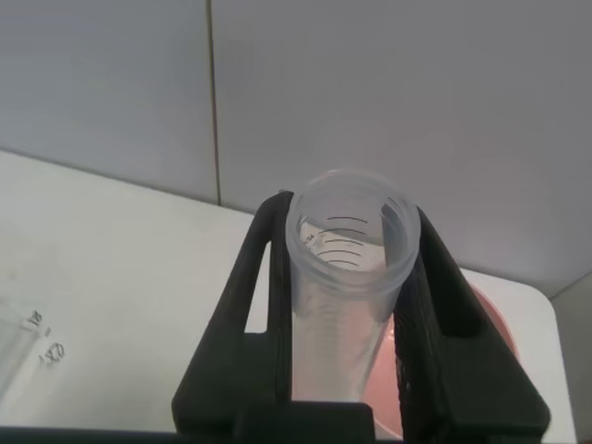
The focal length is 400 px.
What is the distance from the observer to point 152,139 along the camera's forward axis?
39.5 cm

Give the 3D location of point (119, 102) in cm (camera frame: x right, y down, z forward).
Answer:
(-16.0, -10.7, 36.5)

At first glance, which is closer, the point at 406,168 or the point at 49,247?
the point at 406,168

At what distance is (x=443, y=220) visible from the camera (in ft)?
1.284

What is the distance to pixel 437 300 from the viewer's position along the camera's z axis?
89mm

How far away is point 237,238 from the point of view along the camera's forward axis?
1.407 ft

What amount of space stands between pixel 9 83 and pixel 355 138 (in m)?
0.324

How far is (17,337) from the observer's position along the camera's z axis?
0.339 m

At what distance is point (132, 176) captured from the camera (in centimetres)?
44.8

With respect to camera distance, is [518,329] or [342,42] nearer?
[342,42]

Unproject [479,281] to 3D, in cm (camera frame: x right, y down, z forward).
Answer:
(20.3, 6.6, 43.6)

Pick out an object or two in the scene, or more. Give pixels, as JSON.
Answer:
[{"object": "clear test tube", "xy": [348, 284]}]

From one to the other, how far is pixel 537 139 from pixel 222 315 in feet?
1.000

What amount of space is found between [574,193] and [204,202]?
1.176 feet

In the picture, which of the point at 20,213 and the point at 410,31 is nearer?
the point at 410,31

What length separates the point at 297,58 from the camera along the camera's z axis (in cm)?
29.1

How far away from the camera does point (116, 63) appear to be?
1.085 feet

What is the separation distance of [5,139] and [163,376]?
1.047 feet
